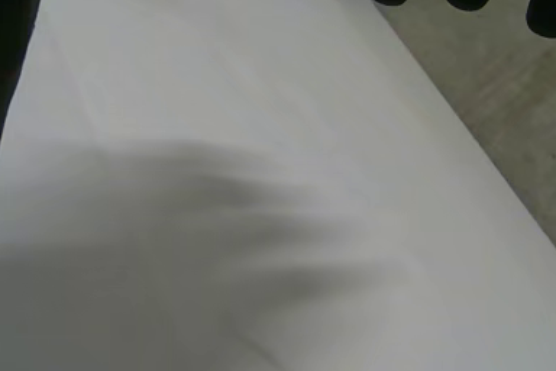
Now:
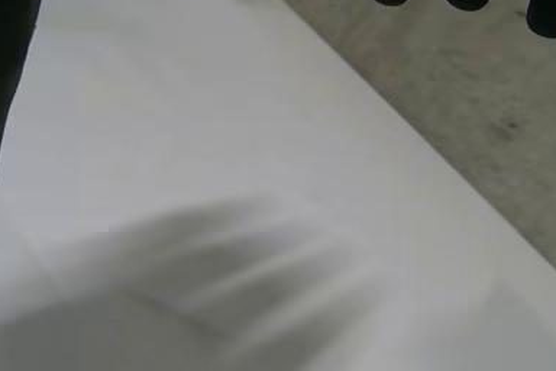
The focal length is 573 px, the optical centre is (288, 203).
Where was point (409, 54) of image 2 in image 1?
[532, 127]
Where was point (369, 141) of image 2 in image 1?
[481, 210]
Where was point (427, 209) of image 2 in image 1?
[534, 295]
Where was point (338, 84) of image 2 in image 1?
[454, 145]
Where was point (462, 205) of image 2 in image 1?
out of view
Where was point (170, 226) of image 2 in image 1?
[285, 267]
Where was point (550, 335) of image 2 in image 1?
out of view
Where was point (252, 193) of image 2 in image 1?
[367, 246]
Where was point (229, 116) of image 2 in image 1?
[351, 160]
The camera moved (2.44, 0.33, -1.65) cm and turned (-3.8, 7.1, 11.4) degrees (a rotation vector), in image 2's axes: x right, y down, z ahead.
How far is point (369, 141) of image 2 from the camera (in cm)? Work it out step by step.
Same point in image 1: (481, 210)
Lens distortion: small
With the camera's turn undone = (481, 210) rotated by (3.8, -7.1, -11.4) degrees = (400, 142)
Disparity in x = 400 − 369 = 31 px
Pixels from centre = 400 − 288 = 112 px
Depth = (focal length × move right − pixels from centre × move ahead) / disparity = (573 × 2.44 − 112 × (-1.65)) / 31 = (1398.12 − (-184.8)) / 31 = 1582.92 / 31 = 51.1 cm
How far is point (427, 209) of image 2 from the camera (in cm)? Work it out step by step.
Same point in image 1: (534, 295)
Lens distortion: small
With the camera's turn undone = (534, 295) rotated by (3.8, -7.1, -11.4) degrees = (462, 212)
Disparity in x = 462 − 427 = 35 px
Pixels from centre = 462 − 288 = 174 px
Depth = (focal length × move right − pixels from centre × move ahead) / disparity = (573 × 2.44 − 174 × (-1.65)) / 35 = (1398.12 − (-287.1)) / 35 = 1685.22 / 35 = 48.1 cm
